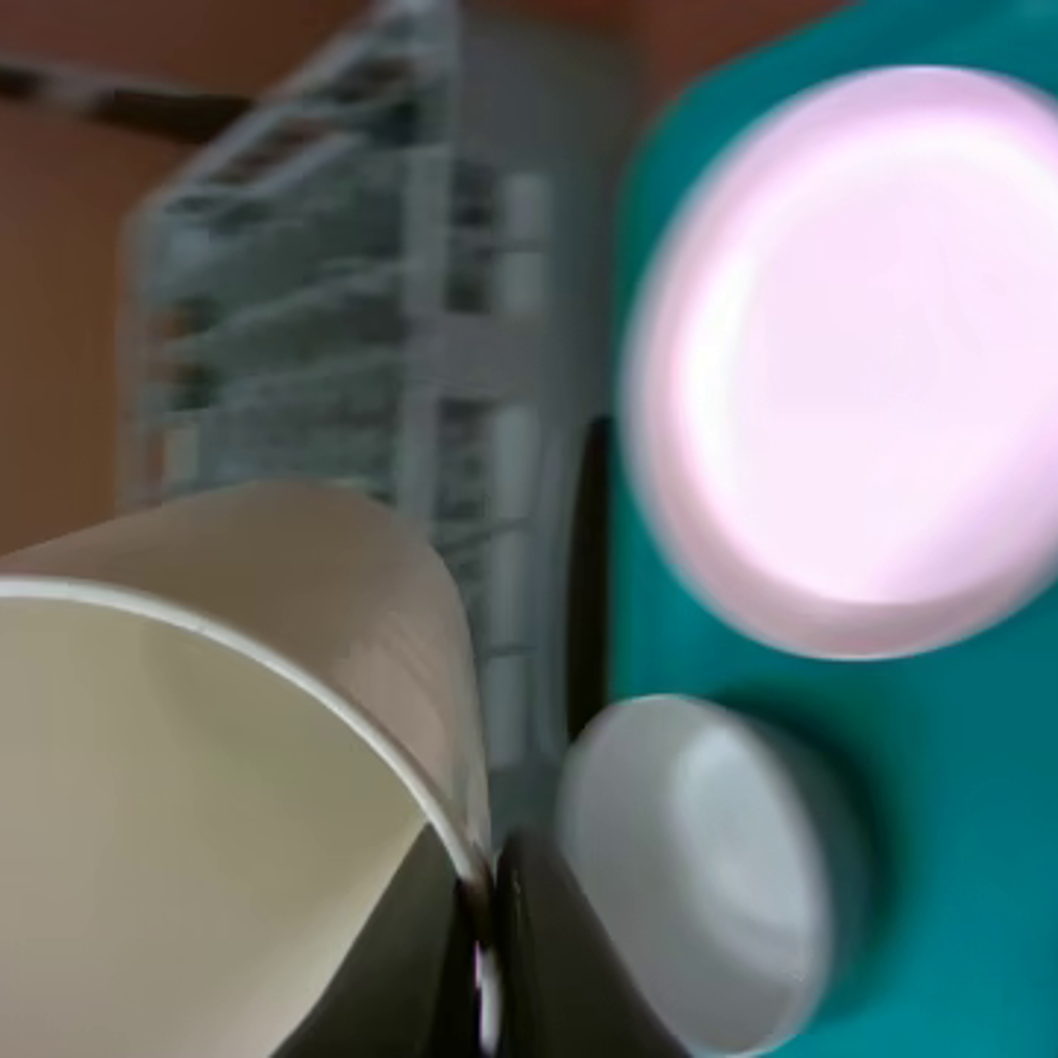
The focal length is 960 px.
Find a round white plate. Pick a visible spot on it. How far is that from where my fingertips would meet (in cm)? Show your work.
Where the fingertips would meet: pixel (481, 875), depth ≈ 9.5 cm
Round white plate: pixel (897, 324), depth ≈ 30.8 cm
Forward = object depth - fingertip depth = 30.8 - 9.5 = 21.3 cm
Right of the fingertips ≈ 13.4 cm
Down from the fingertips ≈ -9.9 cm
Distance = √(forward² + right² + down²) = √(21.3² + 13.4² + (-9.9)²) = 27.0 cm
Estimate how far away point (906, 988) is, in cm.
30.6
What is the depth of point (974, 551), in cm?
28.3
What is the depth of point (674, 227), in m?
0.366
